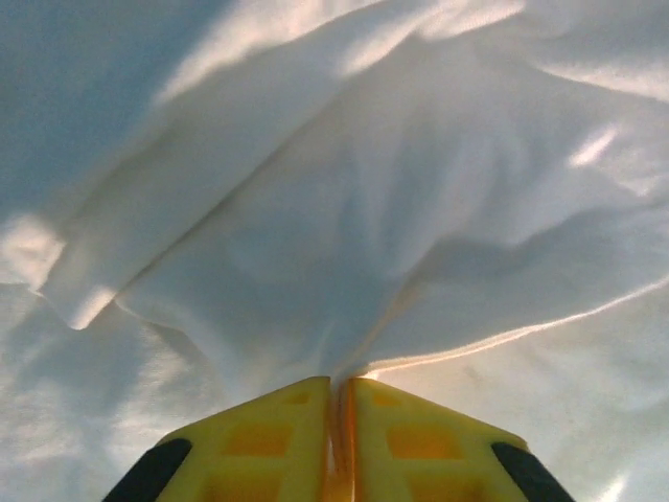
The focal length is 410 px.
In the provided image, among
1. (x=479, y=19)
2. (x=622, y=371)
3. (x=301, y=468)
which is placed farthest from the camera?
(x=622, y=371)

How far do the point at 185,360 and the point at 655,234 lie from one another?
0.476 feet

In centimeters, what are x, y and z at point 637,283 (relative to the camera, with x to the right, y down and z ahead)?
(8.6, 0.9, 11.4)

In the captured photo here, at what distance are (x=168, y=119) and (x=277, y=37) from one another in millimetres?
36

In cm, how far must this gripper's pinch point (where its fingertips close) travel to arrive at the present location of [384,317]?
2.6

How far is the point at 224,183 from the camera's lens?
0.367 ft

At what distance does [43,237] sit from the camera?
0.113m

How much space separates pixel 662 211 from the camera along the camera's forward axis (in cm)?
11.3

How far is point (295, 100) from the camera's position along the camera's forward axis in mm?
107

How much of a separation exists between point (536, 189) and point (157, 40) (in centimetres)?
11.0

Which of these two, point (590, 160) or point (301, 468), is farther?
point (590, 160)

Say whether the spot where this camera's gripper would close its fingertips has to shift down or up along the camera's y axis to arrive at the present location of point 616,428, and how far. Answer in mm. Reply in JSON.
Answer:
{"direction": "down", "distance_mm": 23}

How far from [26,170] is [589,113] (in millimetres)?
157

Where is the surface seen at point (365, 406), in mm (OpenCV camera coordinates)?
(6, 29, 75)

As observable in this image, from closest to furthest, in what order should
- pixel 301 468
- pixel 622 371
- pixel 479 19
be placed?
pixel 301 468, pixel 479 19, pixel 622 371

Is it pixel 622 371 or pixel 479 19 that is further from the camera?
pixel 622 371

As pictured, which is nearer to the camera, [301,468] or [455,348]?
[301,468]

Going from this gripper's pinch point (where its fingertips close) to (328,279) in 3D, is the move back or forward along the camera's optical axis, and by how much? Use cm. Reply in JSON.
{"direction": "forward", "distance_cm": 2.3}

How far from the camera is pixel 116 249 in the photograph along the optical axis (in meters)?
0.116

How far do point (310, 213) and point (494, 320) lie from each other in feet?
0.194

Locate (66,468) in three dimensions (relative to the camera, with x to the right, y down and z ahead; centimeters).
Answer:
(-9.3, 7.5, 13.9)

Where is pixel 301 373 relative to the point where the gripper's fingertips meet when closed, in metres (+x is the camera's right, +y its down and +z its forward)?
(-0.010, 0.000, 0.020)

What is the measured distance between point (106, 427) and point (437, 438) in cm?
11.9

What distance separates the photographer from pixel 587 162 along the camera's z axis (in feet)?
0.366

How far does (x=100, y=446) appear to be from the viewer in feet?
0.451

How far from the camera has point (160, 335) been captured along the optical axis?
129 mm

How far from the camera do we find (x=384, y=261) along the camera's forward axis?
0.113 meters
